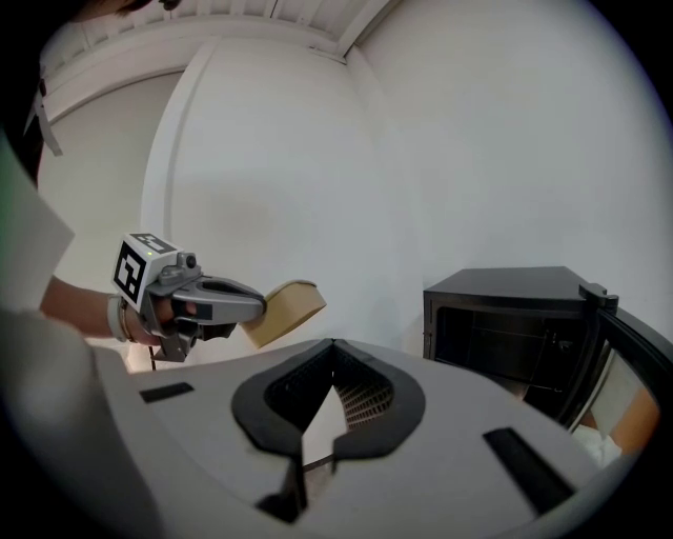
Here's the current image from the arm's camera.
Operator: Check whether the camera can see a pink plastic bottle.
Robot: no
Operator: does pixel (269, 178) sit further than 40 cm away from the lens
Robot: yes
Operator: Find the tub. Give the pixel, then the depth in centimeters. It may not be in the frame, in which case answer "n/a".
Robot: (286, 311), 19 cm
